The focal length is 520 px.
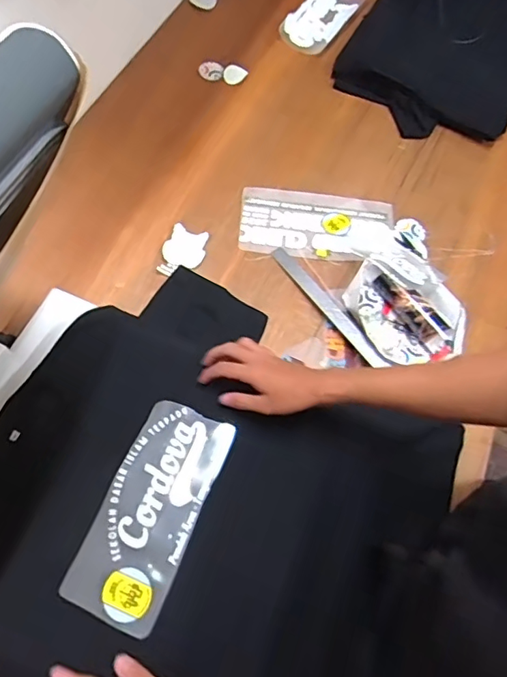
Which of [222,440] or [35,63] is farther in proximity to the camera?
[222,440]

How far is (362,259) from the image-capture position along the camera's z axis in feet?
3.00

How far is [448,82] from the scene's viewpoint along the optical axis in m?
1.24

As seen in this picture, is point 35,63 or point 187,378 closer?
point 35,63

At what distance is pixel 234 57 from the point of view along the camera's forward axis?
1.20 metres

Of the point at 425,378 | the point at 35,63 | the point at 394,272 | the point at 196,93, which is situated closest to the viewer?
the point at 35,63

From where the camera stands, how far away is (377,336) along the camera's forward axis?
85.6 cm

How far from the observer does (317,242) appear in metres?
0.93

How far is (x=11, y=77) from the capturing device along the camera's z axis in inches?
13.32

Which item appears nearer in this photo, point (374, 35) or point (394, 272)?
point (394, 272)

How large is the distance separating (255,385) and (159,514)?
18.9cm

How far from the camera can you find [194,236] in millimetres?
907

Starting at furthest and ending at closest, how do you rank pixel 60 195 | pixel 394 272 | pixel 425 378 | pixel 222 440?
pixel 60 195
pixel 394 272
pixel 222 440
pixel 425 378

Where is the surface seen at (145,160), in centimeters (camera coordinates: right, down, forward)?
(-22.2, -36.4, 102.8)

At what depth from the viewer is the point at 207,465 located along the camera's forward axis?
0.66 metres

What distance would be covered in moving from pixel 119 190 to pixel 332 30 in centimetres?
63.6

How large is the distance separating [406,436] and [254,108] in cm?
76.9

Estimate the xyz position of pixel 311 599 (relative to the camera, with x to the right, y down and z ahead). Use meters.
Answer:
(0.077, 0.350, 0.731)

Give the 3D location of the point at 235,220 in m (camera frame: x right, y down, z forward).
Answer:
(-0.034, -0.222, 0.960)

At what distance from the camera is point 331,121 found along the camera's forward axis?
110.6 cm

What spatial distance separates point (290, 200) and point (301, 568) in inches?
24.29

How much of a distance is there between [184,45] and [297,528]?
1065mm

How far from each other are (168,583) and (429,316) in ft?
1.76
